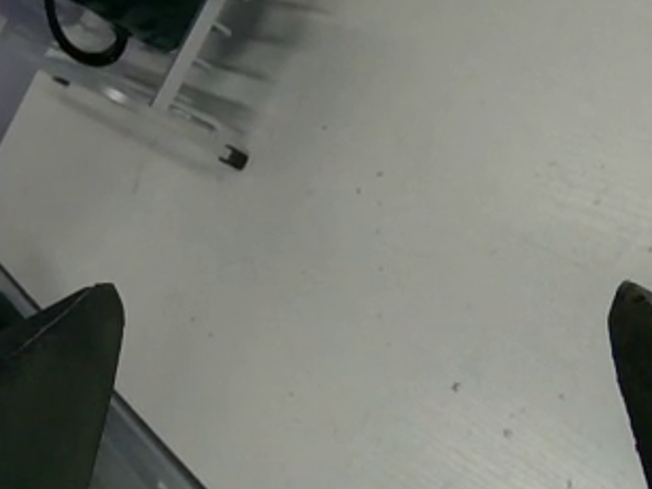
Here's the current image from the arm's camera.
Q1. Tell me by how much the surface at (30, 124) is farther from the camera than the surface at (200, 309).
A1. 26.2 centimeters.

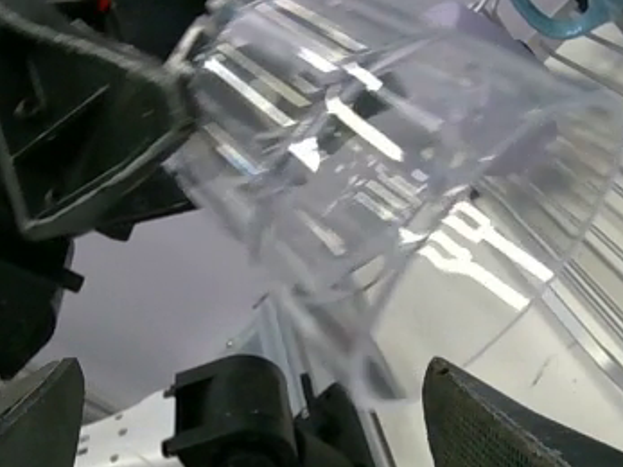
Q2. Tell me by how much the surface at (295, 428) is farther from the camera than the surface at (325, 153).
A2. 33.4 centimeters.

